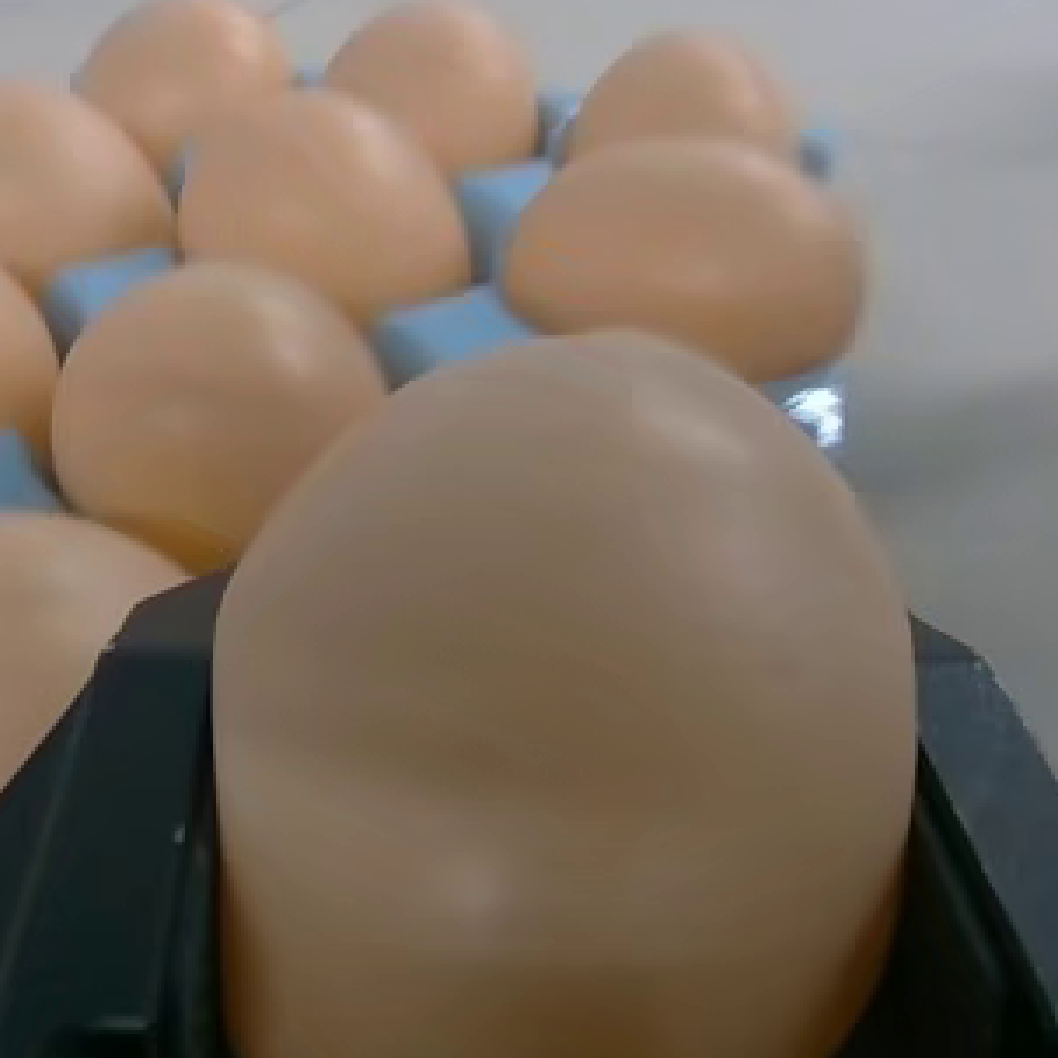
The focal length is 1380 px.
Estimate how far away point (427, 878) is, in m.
0.062
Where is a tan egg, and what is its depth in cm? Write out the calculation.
Position in the image: (567, 644)
Endpoints: (218, 783), (909, 783)
Apparent span = 909 − 218 = 691 px
Actual span ≈ 3.4 cm
Depth = focal length × actual span / apparent span = 1380 × 3.4 / 691 = 6.8 cm
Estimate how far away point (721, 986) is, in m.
0.062
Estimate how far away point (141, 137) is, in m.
0.228
